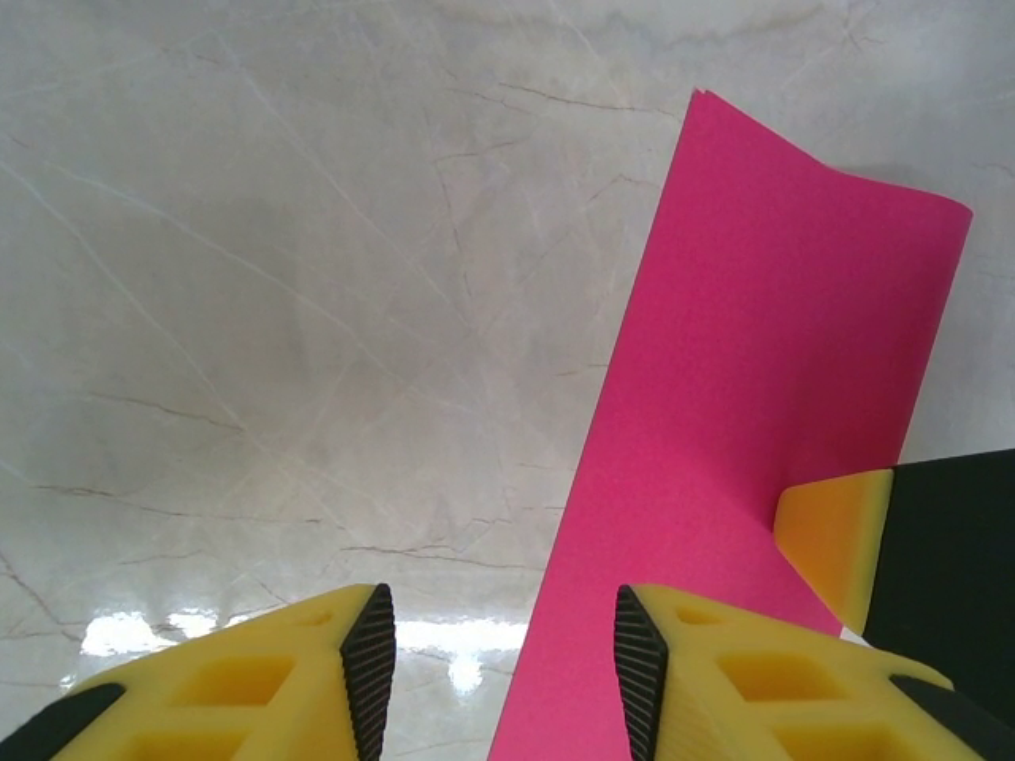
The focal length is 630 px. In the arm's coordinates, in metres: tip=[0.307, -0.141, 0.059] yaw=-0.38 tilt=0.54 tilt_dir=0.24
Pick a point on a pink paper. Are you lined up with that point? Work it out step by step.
Pink paper: pixel (790, 292)
Going straight down, the gripper lands at: (413, 523)
Offset right in the image ≈ 0.104 m
Offset up in the image ≈ 0.047 m
Image right, in the arm's axes = (cos(yaw), sin(yaw)) = (cos(-0.38), sin(-0.38)) = (0.929, -0.371)
Image up, in the arm's axes = (-sin(yaw), cos(yaw)) = (0.371, 0.929)
Move = offset right × image right + offset up × image up = 0.104 × (0.929, -0.371) + 0.047 × (0.371, 0.929) = (0.114, 0.005) m
Target = tip + move = (0.307, -0.141) + (0.114, 0.005) = (0.421, -0.136) m
Length of the move = √(0.114² + 0.005²) = 0.114 m
Lined up (within 0.02 m)? 0.114 ≥ 0.02, so no
